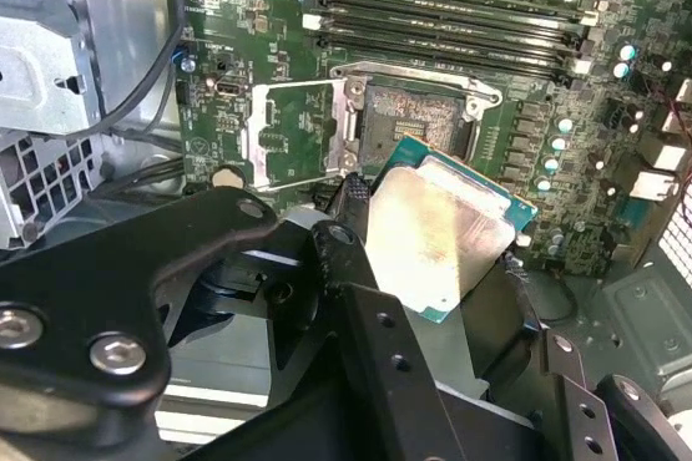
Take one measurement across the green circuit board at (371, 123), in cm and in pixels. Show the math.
Physical span ≈ 28.7 cm
Endpoints: (181, 123), (648, 123)
Apparent span = 648 - 181 = 467 px
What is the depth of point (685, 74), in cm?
27.7
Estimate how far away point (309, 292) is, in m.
0.107
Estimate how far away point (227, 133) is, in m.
0.312
